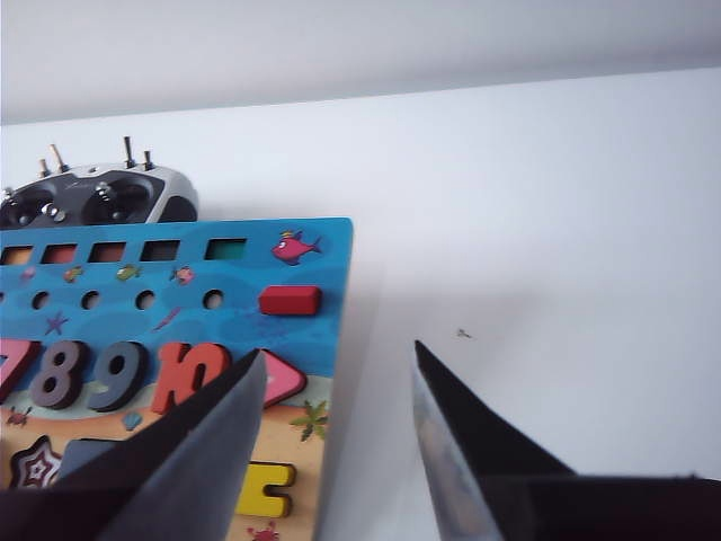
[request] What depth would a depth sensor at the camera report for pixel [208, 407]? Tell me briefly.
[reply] Estimated at 8.8 centimeters.
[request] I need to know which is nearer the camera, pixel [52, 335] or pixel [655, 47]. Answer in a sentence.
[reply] Pretty sure it's pixel [52, 335].
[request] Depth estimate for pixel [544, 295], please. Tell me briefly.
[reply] Looks like 30.4 centimeters.
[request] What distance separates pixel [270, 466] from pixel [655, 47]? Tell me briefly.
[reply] Around 45.5 centimeters, point to point.
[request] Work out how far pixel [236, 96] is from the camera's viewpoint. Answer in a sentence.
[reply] That's 55.4 centimeters.
